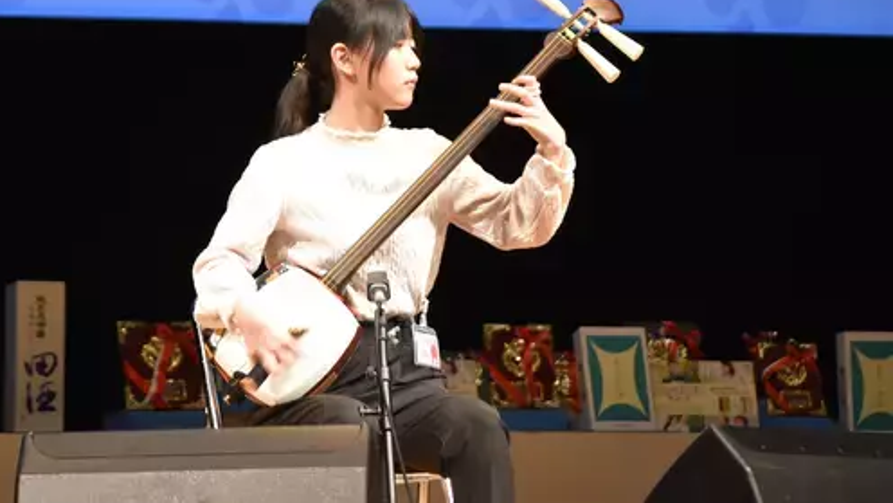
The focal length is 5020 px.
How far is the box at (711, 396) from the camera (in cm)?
1252.3
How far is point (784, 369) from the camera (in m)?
12.55
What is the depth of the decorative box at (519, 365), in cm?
1237.3
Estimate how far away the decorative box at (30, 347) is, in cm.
1205.6
